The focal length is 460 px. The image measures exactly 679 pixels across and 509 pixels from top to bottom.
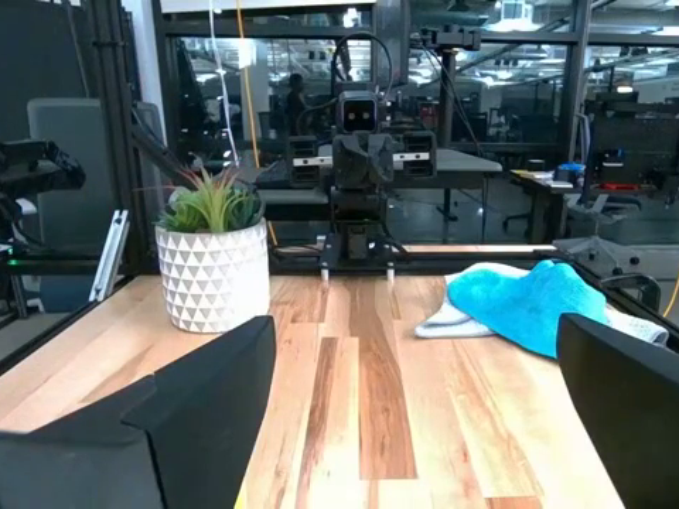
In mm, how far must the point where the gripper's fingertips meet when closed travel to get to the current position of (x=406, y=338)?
437

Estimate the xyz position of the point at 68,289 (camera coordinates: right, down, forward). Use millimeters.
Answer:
(-433, 56, 768)

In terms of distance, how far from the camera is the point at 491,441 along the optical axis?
36.1 cm

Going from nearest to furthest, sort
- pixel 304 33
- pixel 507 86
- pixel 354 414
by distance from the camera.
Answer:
pixel 354 414 < pixel 304 33 < pixel 507 86

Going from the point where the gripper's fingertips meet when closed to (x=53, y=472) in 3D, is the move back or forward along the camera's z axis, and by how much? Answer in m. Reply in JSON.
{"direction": "back", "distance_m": 0.063}

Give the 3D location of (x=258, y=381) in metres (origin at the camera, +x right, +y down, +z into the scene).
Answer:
(-0.017, 0.026, 0.096)

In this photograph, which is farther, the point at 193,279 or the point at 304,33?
the point at 304,33

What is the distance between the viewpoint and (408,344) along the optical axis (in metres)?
0.52

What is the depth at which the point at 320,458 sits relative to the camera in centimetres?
35.0

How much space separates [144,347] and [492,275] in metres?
0.42

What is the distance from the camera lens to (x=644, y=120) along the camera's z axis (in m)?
1.94

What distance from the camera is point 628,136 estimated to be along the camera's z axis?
1976mm

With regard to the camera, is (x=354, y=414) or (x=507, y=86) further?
(x=507, y=86)

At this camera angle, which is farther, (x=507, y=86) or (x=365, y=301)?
(x=507, y=86)

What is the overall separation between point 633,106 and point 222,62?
240.2 cm

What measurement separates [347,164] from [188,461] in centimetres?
53.7

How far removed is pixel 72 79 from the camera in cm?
258.3

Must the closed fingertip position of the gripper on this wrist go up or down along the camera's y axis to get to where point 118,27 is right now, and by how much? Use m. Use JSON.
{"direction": "up", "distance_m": 0.333}

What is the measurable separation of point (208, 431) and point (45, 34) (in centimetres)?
307.2

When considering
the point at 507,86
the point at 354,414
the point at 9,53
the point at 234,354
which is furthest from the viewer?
the point at 507,86

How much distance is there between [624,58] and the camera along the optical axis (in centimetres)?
308.8

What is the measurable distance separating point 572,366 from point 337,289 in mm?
598

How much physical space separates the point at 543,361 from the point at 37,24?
2959mm

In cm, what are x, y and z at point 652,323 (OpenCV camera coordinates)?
(38.9, 8.5, 53.6)

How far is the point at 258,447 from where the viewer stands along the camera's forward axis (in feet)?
1.20

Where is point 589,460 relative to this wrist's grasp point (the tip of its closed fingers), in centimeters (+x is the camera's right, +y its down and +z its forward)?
(17.3, 14.0, 22.8)

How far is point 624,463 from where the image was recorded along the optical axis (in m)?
0.08
